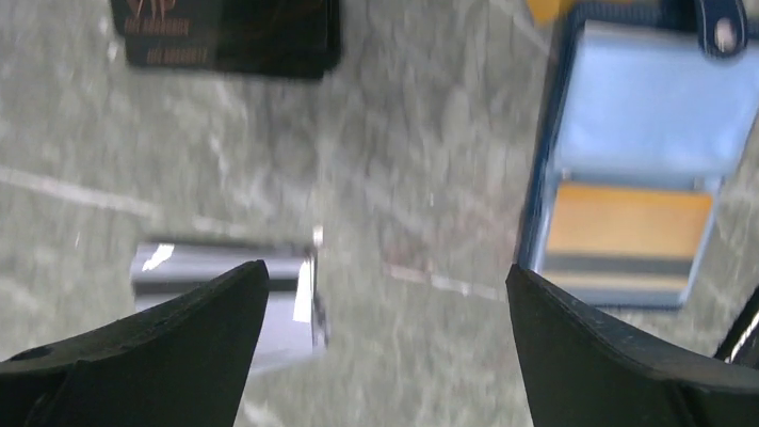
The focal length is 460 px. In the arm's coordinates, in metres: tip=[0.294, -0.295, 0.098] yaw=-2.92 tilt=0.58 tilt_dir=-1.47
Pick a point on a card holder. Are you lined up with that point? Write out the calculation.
Card holder: at (667, 63)
Spot straight below the gripper: (380, 202)
Error right in the image ≈ 0.128 m
Error up in the image ≈ 0.069 m
Image right, in the arm's axes = (cos(yaw), sin(yaw)) = (cos(-2.92), sin(-2.92)) = (-0.976, -0.220)
Image up, in the arm's axes = (-sin(yaw), cos(yaw)) = (0.220, -0.976)
Move = error right · image right + error up · image up = 0.128 · (-0.976, -0.220) + 0.069 · (0.220, -0.976) = (-0.110, -0.096) m
Target = tip + move = (0.294, -0.295) + (-0.110, -0.096) = (0.184, -0.391) m
Length of the move = √((-0.110)² + (-0.096)²) = 0.146 m
Lined up (within 0.02 m)? 0.146 ≥ 0.02, so no
